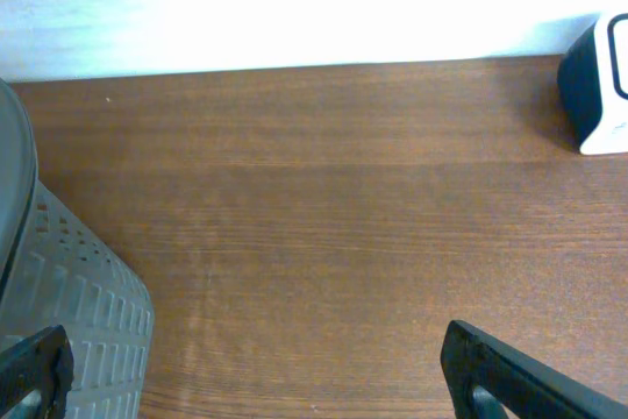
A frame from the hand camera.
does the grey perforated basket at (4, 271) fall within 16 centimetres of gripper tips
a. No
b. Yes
b
